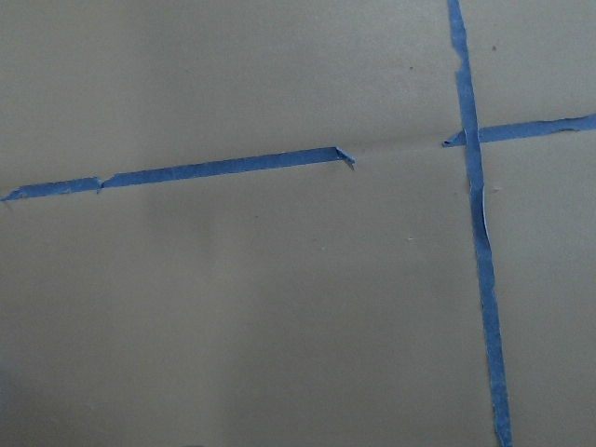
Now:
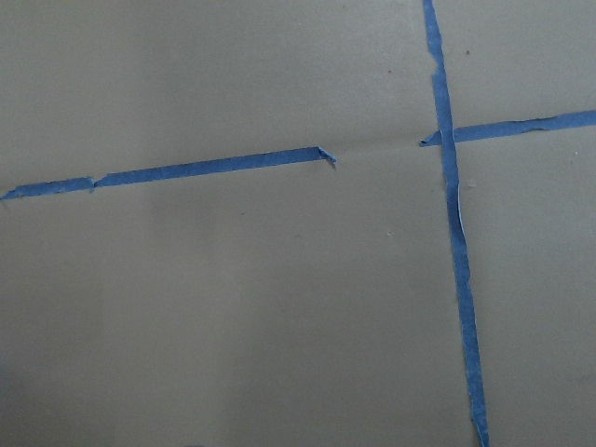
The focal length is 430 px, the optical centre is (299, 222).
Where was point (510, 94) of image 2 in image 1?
[539, 92]
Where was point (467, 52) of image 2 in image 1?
[494, 48]
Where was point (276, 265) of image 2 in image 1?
[291, 271]
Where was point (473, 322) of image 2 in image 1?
[498, 331]
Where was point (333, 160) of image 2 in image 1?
[352, 161]
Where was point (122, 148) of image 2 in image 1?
[130, 147]
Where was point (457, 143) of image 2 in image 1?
[482, 144]
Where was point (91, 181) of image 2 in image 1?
[98, 181]
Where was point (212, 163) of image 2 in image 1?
[225, 163]
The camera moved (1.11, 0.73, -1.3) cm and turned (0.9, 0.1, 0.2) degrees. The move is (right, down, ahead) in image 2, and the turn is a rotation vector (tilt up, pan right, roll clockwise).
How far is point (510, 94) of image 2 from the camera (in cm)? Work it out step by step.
Same point in image 1: (539, 92)
Lens distortion: small
With the camera's turn undone = (539, 92) rotated by (-0.9, -0.1, -0.2) degrees = (536, 99)
Disparity in x = 536 - 510 = 26 px
Pixels from centre = 536 - 299 = 237 px
Depth = (focal length * move right - pixels from centre * move ahead) / disparity = (430 * 1.11 - 237 * (-1.3)) / 26 = (477.3 - (-308.1)) / 26 = 785.4 / 26 = 30.2 cm
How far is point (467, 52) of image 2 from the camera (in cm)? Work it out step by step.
Same point in image 1: (494, 48)
Lens distortion: small
With the camera's turn undone = (494, 48) rotated by (-0.9, -0.1, -0.2) degrees = (491, 55)
Disparity in x = 491 - 467 = 24 px
Pixels from centre = 491 - 299 = 192 px
Depth = (focal length * move right - pixels from centre * move ahead) / disparity = (430 * 1.11 - 192 * (-1.3)) / 24 = (477.3 - (-249.6)) / 24 = 726.9 / 24 = 30.3 cm
